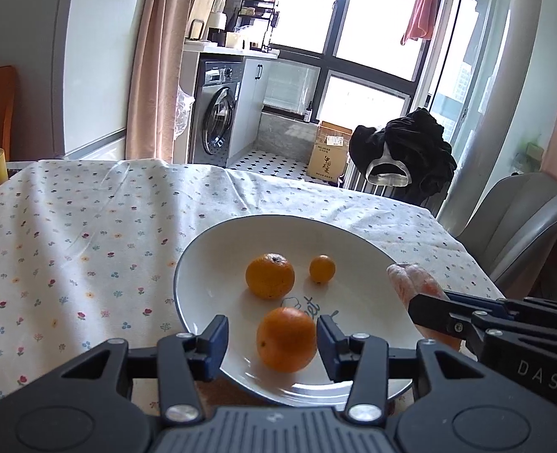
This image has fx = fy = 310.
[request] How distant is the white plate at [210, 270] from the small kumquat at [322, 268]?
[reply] Approximately 4.0 inches.
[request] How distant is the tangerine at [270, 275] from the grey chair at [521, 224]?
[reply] Approximately 42.4 inches.
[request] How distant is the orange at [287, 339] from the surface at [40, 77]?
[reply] Approximately 39.0 inches.
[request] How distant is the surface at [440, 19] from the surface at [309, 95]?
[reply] Approximately 54.9 inches.
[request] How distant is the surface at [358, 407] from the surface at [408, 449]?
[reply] Approximately 0.7 inches.
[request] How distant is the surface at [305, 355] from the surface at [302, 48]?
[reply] Approximately 111.4 inches.
